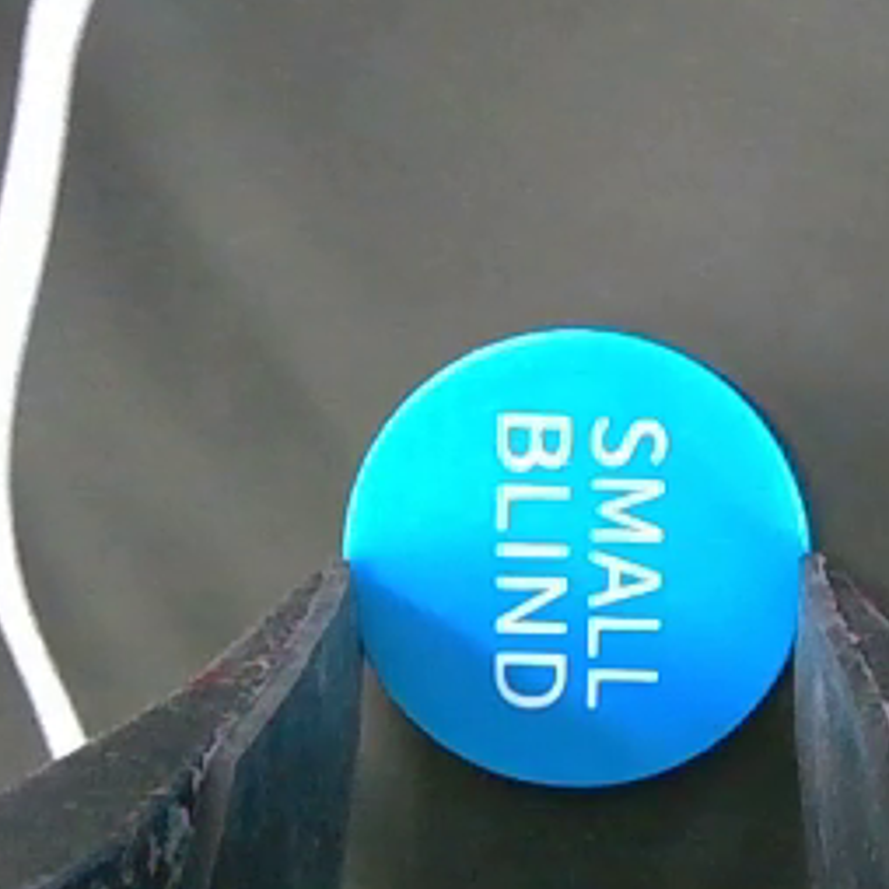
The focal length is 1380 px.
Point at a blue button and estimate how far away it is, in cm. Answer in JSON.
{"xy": [579, 523], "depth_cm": 14.3}
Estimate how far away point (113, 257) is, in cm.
16.7
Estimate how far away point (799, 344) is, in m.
0.151
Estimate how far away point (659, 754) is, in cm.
14.7
